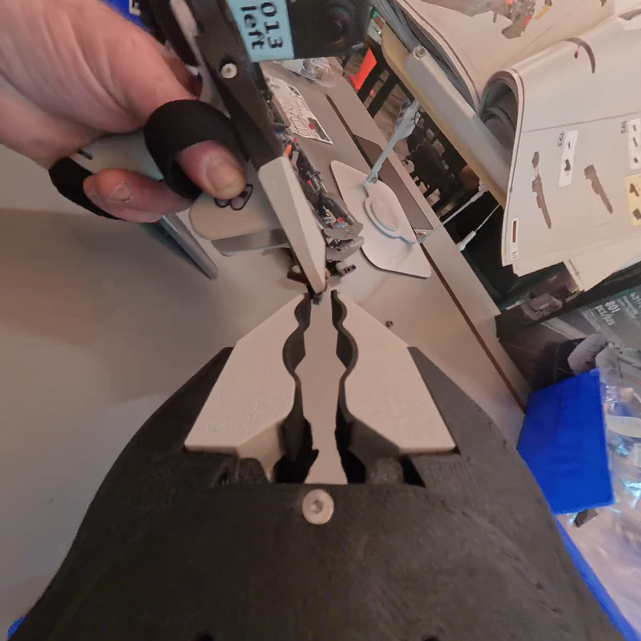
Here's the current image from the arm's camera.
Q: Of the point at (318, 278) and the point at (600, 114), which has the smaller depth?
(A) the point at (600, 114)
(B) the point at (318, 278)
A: B
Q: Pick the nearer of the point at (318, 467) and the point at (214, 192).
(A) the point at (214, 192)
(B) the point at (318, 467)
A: A
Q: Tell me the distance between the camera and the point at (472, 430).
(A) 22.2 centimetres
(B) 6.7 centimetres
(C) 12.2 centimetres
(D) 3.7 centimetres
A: B
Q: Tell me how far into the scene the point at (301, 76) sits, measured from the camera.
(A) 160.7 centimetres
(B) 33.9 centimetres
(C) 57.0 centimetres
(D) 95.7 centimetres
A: C
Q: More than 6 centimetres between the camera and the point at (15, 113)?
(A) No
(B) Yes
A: B
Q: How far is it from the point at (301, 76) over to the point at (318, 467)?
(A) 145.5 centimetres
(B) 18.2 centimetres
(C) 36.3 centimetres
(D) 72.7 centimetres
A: D
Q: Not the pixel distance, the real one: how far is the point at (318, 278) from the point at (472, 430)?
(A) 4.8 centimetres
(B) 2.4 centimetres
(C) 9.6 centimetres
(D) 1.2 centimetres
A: C
